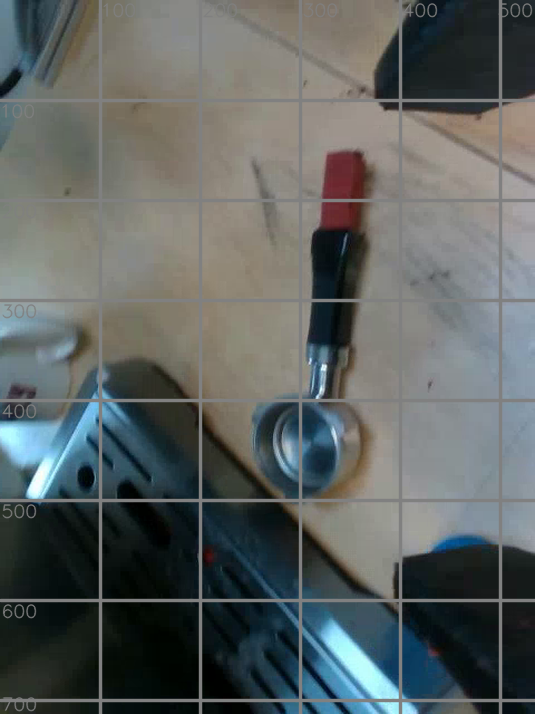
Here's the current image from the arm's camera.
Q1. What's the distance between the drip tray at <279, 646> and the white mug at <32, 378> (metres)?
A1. 0.298

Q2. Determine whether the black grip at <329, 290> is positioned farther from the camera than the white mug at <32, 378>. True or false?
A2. false

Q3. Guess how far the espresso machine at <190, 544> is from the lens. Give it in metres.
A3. 0.413

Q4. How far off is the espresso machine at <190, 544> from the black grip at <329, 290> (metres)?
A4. 0.176

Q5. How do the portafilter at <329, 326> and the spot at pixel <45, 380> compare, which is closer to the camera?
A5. portafilter at <329, 326>

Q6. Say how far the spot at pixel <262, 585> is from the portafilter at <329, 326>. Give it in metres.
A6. 0.153

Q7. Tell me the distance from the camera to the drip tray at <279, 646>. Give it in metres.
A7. 0.371

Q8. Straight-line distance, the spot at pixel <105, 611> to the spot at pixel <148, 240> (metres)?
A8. 0.273

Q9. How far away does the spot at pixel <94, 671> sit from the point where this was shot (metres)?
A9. 0.413

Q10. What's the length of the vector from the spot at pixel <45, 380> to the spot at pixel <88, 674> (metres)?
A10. 0.236

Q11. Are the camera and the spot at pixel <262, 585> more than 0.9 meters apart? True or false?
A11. false

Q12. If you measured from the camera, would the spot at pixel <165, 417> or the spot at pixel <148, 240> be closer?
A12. spot at pixel <165, 417>

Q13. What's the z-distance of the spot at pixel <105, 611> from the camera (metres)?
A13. 0.452

